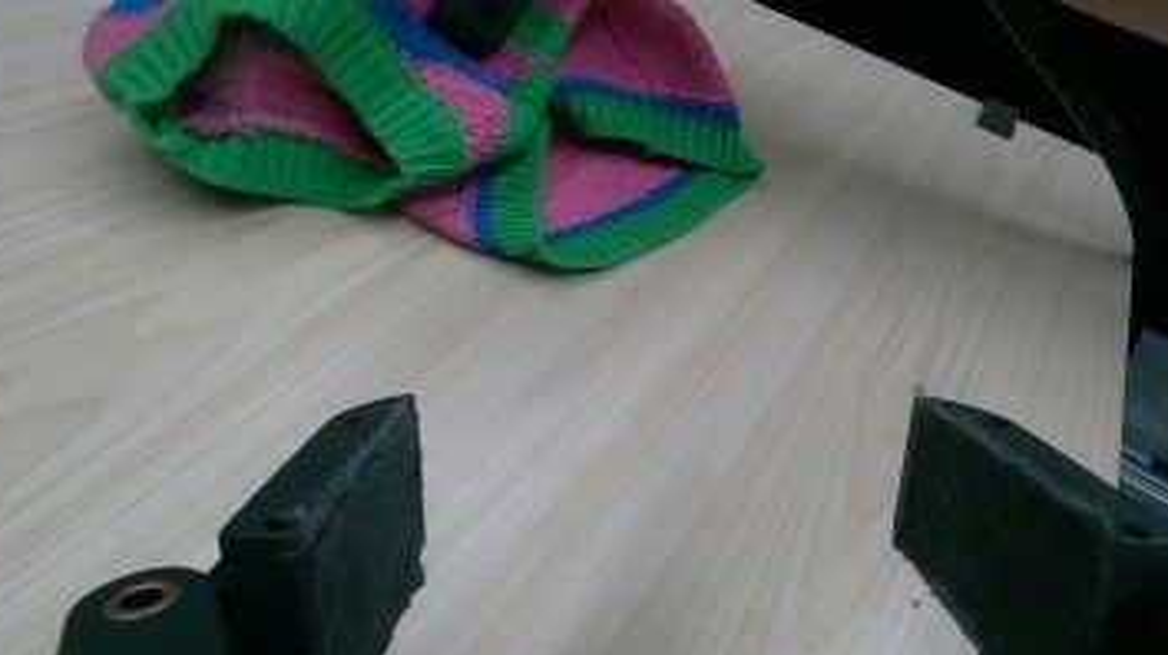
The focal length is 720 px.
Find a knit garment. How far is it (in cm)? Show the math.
Location: (557, 150)
Endpoints: (140, 133), (739, 133)
Size in the image = 739 - 140 = 599 px
Real size ≈ 20.6 cm
Depth = focal length · real size / size in the image = 720 · 20.6 / 599 = 24.8 cm
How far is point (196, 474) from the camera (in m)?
0.163
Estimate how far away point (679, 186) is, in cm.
27.7
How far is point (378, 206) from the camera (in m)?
0.236
